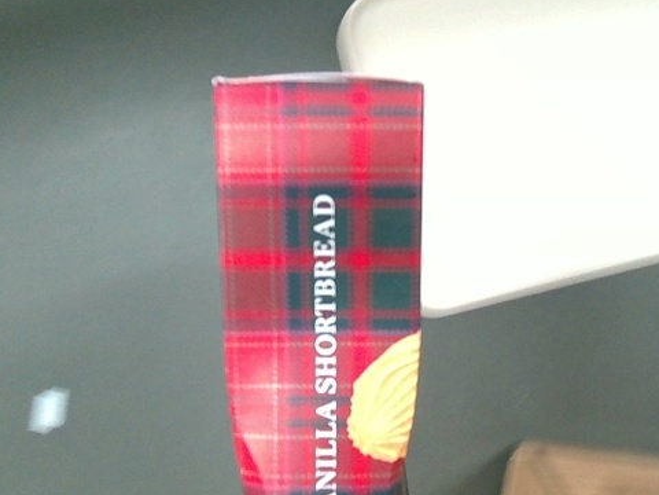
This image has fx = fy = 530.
To grasp the small white scrap at (x=48, y=410), what opening width is needed? No need to be exact. 3 cm
What depth would a depth sensor at the camera report for the red cookie box at (x=319, y=315)? No need to be exact. 10 cm
Along the viewing direction, how far away is the small white scrap at (x=48, y=410)? No need to be exact. 50 cm
